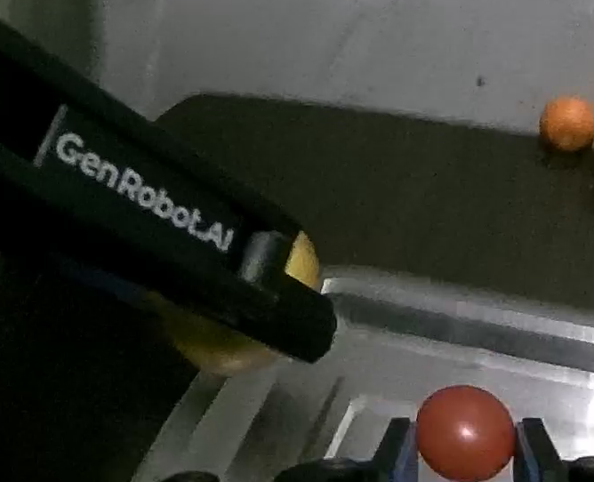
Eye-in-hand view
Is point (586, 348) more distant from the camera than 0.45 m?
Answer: no
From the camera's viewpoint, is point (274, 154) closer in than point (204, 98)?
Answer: yes
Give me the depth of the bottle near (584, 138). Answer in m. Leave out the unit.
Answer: no bottle in view
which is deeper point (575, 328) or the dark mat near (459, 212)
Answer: dark mat near (459, 212)
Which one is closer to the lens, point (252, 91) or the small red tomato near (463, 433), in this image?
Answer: small red tomato near (463, 433)
